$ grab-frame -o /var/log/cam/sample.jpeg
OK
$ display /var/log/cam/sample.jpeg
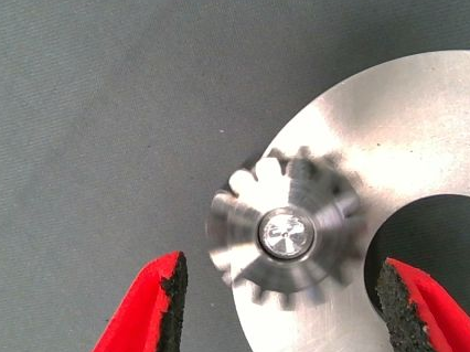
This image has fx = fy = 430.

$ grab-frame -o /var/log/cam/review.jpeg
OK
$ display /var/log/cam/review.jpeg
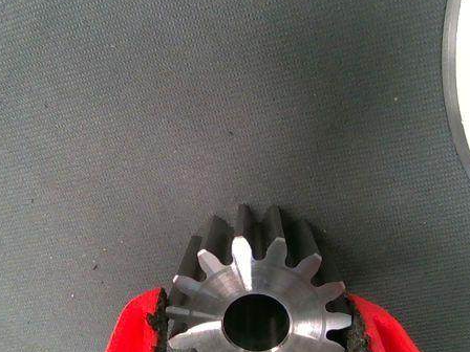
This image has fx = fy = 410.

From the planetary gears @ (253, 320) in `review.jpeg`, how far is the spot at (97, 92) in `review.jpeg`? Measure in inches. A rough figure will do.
3 inches
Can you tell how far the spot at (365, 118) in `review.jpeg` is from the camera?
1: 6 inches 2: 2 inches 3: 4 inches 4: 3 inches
3: 4 inches
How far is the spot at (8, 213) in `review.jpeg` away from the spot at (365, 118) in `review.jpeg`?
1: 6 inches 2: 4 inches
2: 4 inches
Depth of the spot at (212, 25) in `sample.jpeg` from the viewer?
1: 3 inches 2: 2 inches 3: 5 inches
3: 5 inches
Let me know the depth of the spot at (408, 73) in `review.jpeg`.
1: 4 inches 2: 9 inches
1: 4 inches
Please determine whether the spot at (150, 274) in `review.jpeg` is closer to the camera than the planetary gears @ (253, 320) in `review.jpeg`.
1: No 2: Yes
1: No
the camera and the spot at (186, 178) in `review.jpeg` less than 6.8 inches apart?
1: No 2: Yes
2: Yes
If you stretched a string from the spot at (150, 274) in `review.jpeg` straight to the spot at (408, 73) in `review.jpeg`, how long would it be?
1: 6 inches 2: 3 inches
2: 3 inches
